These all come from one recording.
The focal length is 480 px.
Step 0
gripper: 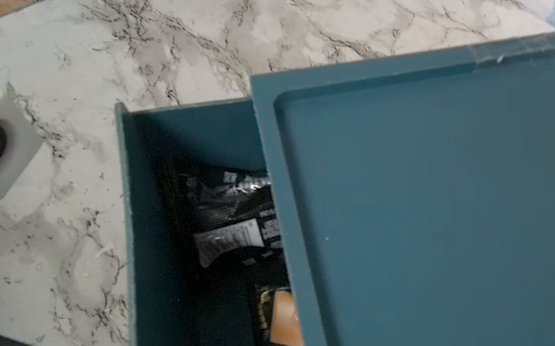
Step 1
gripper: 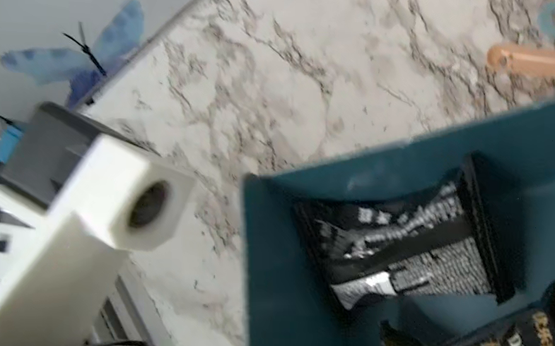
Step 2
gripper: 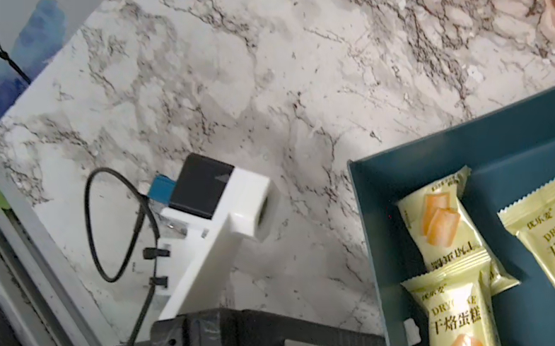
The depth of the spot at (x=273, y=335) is 8.9 inches.
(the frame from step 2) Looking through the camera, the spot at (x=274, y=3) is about 17.3 inches away.
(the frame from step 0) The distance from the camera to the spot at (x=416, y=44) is 20.3 inches.
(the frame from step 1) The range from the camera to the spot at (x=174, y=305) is 17.2 inches.
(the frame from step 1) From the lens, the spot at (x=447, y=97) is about 14.7 inches away.
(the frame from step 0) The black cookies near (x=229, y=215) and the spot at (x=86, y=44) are 15.6 inches apart.
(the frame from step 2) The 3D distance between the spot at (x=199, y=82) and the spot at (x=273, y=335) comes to 10.6 inches.
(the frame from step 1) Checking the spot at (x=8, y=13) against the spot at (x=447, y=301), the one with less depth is the spot at (x=447, y=301).
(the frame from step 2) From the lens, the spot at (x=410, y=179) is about 11.3 inches away.
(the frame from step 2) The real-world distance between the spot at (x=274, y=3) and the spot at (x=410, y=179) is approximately 8.5 inches.
